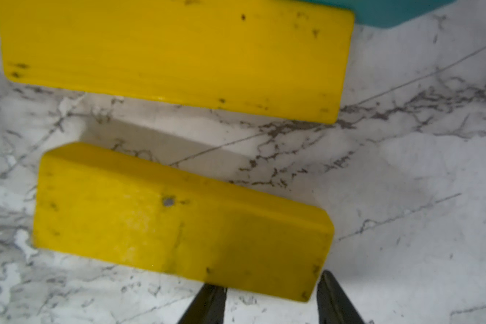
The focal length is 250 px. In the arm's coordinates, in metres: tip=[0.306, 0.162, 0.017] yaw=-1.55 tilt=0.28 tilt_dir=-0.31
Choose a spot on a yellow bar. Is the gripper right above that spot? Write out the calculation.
Yellow bar: at (103, 29)
Going straight down, the gripper lands at: (273, 278)
Error right in the image ≈ -0.044 m
Error up in the image ≈ 0.084 m
Image right, in the arm's axes = (cos(yaw), sin(yaw)) = (cos(-1.55), sin(-1.55)) = (0.021, -1.000)
Image up, in the arm's axes = (-sin(yaw), cos(yaw)) = (1.000, 0.021)
Move = error right · image right + error up · image up = -0.044 · (0.021, -1.000) + 0.084 · (1.000, 0.021) = (0.083, 0.046) m
New position = tip + move = (0.306, 0.162) + (0.083, 0.046) = (0.389, 0.208) m
Length of the move = √(0.083² + 0.046²) = 0.095 m
Lined up (within 0.02 m)? 0.095 ≥ 0.02, so no
